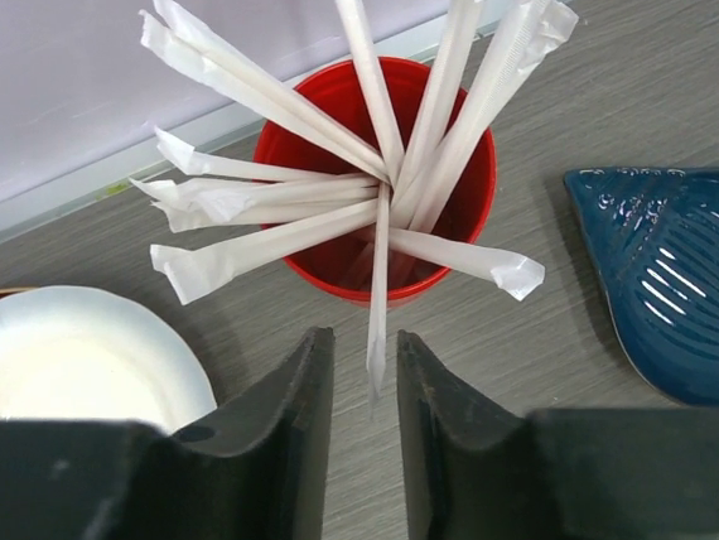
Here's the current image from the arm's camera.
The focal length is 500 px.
Distance from camera to pixel (394, 47) minus distance to pixel (22, 24): what is it, in cm? Number only.
=> 12.8
Compare pixel (379, 61) with pixel (218, 191): which one is closer to the camera?
=> pixel (218, 191)
Do you think pixel (117, 240) or pixel (415, 273) is closer to the camera?
=> pixel (415, 273)
what is distance of pixel (418, 177) to the camera
I need it in cm. Number only.
=> 24.1
